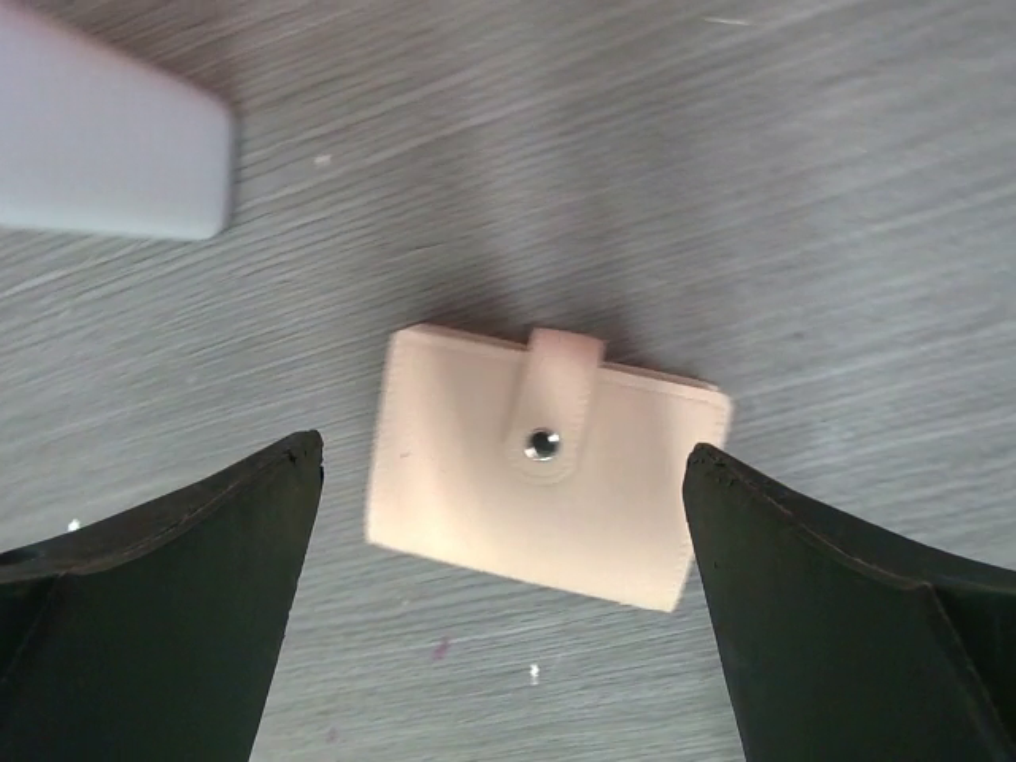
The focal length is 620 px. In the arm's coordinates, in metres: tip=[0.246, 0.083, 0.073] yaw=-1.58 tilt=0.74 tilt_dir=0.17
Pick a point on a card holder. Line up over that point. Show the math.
Card holder: at (531, 461)
Going straight down, the gripper lands at: (522, 419)
Gap right in the picture ≈ 0.003 m
Gap up in the picture ≈ -0.013 m
Picture right, in the arm's axes = (cos(yaw), sin(yaw)) = (cos(-1.58), sin(-1.58)) = (-0.009, -1.000)
Picture up, in the arm's axes = (-sin(yaw), cos(yaw)) = (1.000, -0.009)
Move = gap right · picture right + gap up · picture up = 0.003 · (-0.009, -1.000) + (-0.013) · (1.000, -0.009) = (-0.013, -0.003) m
Goal = tip + move = (0.246, 0.083) + (-0.013, -0.003) = (0.233, 0.080) m
Distance to move = √((-0.013)² + (-0.003)²) = 0.013 m
Lined up already (within 0.02 m)? 0.013 < 0.02, so yes
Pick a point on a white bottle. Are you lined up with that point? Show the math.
White bottle: at (115, 150)
Going straight down, the gripper lands at: (522, 419)
Gap right in the picture ≈ -0.095 m
Gap up in the picture ≈ 0.072 m
Picture right, in the arm's axes = (cos(yaw), sin(yaw)) = (cos(-1.58), sin(-1.58)) = (-0.009, -1.000)
Picture up, in the arm's axes = (-sin(yaw), cos(yaw)) = (1.000, -0.009)
Move = gap right · picture right + gap up · picture up = -0.095 · (-0.009, -1.000) + 0.072 · (1.000, -0.009) = (0.073, 0.094) m
Goal = tip + move = (0.246, 0.083) + (0.073, 0.094) = (0.319, 0.177) m
Distance to move = √(0.073² + 0.094²) = 0.119 m
Lined up (within 0.02 m)? 0.119 ≥ 0.02, so no
